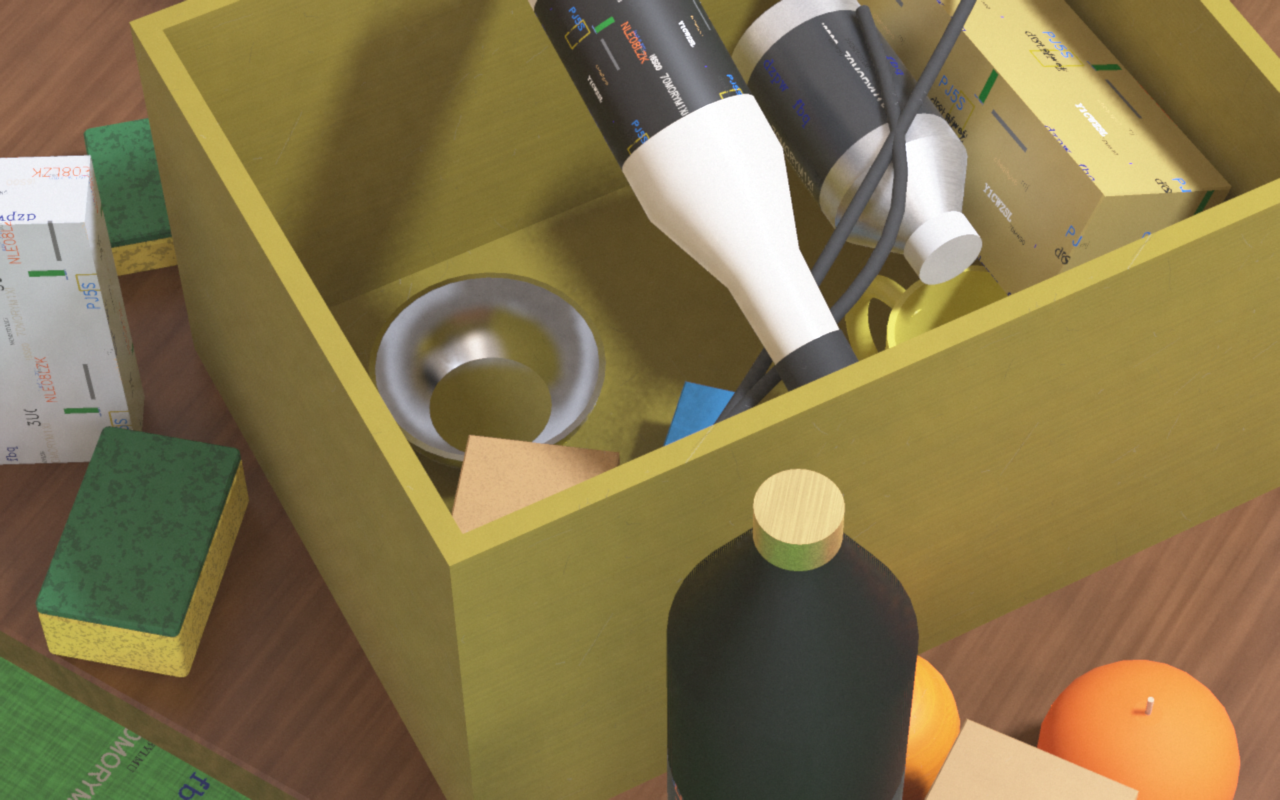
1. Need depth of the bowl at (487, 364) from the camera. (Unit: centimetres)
approx. 149 centimetres
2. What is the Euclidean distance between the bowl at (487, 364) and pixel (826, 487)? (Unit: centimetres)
approx. 43 centimetres
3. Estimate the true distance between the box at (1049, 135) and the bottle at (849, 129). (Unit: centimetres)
approx. 8 centimetres
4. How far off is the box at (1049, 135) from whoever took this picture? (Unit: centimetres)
approx. 134 centimetres
